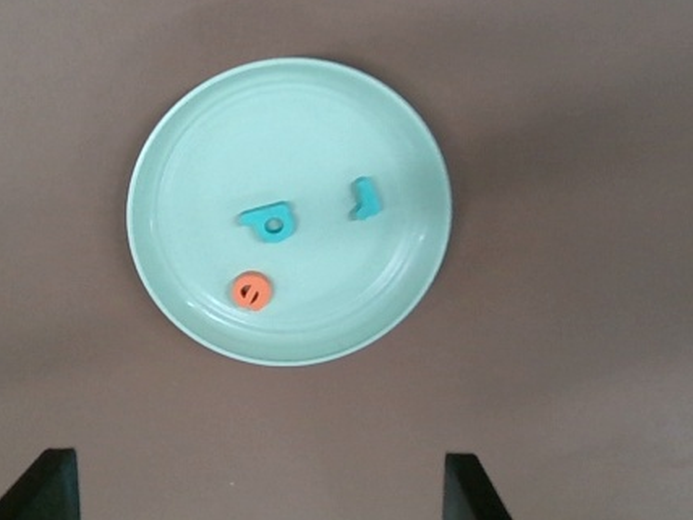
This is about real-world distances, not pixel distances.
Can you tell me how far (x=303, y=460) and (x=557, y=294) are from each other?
228 mm

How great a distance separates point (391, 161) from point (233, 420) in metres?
0.22

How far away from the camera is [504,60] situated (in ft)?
1.28

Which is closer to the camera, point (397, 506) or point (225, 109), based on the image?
point (225, 109)

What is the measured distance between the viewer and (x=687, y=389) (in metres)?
0.51

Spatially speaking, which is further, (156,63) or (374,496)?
(374,496)

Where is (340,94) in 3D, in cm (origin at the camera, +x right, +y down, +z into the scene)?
(-0.4, -9.9, 37.2)

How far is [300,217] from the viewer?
40.4 cm

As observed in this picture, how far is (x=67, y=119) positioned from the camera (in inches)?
14.28

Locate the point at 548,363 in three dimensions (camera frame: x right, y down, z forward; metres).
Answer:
(0.151, 0.078, 0.483)

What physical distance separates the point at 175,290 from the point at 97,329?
0.219 ft

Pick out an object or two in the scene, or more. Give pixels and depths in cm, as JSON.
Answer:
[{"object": "plate", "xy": [174, 123], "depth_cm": 35.4}]

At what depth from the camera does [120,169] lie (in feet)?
1.24

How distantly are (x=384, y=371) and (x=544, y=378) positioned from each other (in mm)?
125

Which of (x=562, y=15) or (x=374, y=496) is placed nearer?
(x=562, y=15)

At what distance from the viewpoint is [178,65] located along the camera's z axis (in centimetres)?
36.1

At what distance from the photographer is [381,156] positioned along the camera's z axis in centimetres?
39.5

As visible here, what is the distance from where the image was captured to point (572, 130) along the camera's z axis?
413mm
